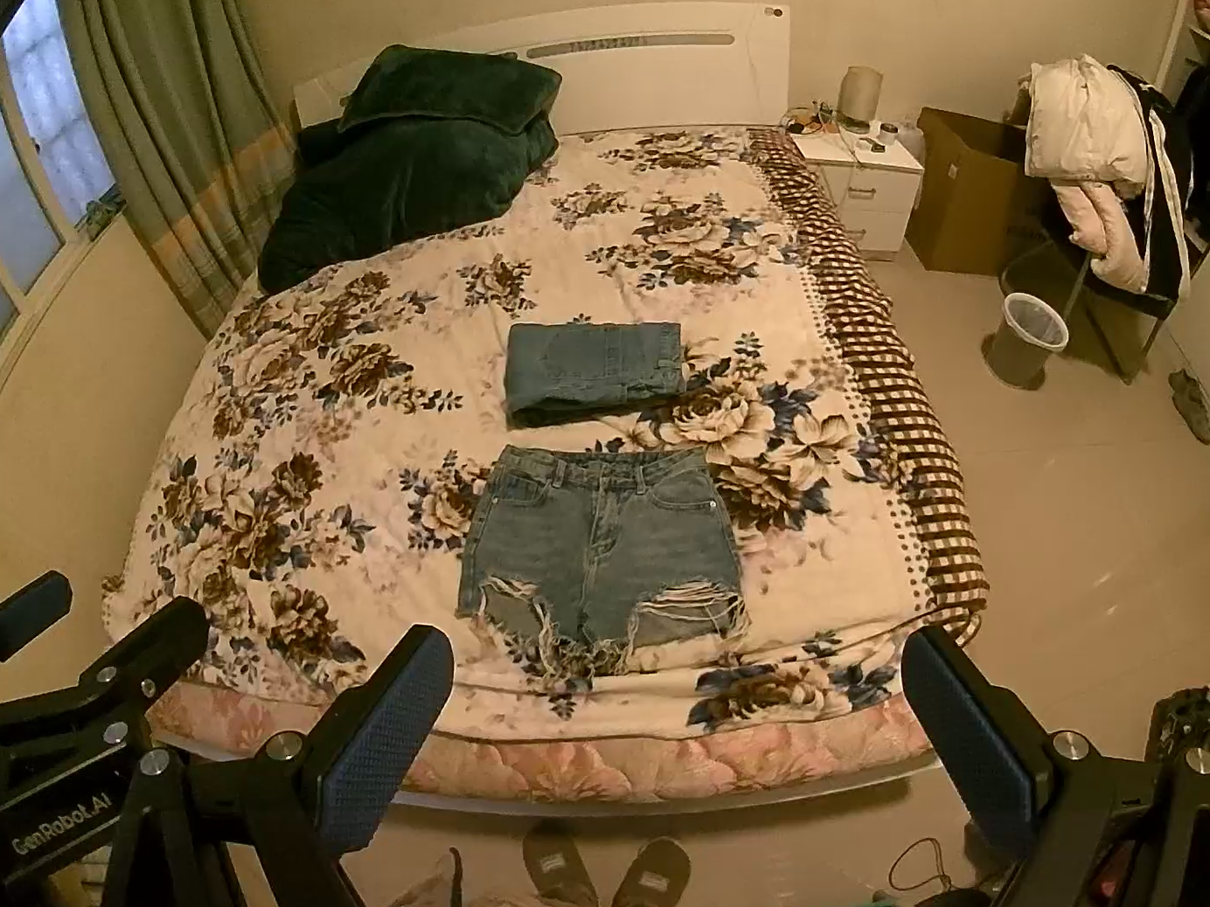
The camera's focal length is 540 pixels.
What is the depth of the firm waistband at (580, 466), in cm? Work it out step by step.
True size ≈ 33.8 cm
Opposite edges: (497, 466), (705, 468)
Apparent size = √((705 − 497)² + (468 − 466)²) = 208 px
Depth = focal length × true size ÷ apparent size = 540 × 33.8 ÷ 208 = 87.8 cm
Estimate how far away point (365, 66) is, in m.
1.269
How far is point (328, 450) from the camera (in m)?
0.883
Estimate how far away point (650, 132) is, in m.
1.576
